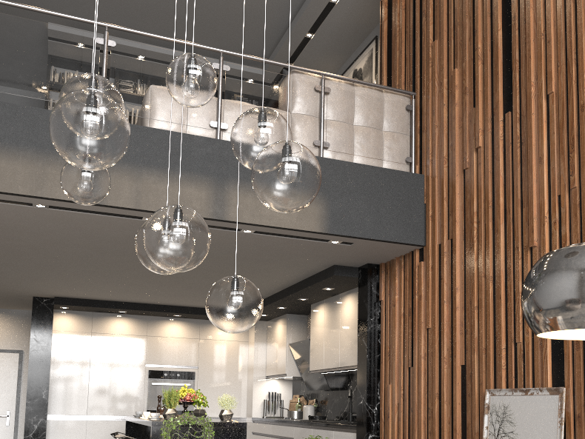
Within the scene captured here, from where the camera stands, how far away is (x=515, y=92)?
453cm

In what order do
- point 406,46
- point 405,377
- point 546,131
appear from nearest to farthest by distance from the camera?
point 546,131, point 405,377, point 406,46

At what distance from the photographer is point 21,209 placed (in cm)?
469

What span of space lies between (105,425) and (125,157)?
203 inches

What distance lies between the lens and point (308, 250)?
5.60 metres

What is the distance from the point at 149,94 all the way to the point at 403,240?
7.26ft

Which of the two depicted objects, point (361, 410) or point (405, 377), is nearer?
point (405, 377)

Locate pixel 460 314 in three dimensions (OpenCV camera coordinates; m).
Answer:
(1.24, 0.70, 4.73)

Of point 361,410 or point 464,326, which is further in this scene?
point 361,410

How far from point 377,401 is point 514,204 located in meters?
2.30

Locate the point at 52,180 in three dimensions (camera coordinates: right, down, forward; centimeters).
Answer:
(-158, -25, 445)

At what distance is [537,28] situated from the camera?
174 inches

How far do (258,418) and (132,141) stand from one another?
507cm

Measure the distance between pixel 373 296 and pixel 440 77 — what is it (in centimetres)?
194

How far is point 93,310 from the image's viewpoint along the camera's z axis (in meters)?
8.71

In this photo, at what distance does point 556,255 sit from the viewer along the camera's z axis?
4.90ft

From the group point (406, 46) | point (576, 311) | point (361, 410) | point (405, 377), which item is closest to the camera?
point (576, 311)

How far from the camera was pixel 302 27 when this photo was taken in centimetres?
816

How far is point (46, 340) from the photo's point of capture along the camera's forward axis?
822 cm

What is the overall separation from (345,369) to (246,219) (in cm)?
251

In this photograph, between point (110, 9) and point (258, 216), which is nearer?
point (258, 216)

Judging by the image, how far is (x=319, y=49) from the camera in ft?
28.2

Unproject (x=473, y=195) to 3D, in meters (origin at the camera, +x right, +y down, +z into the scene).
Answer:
(1.32, -0.17, 4.78)
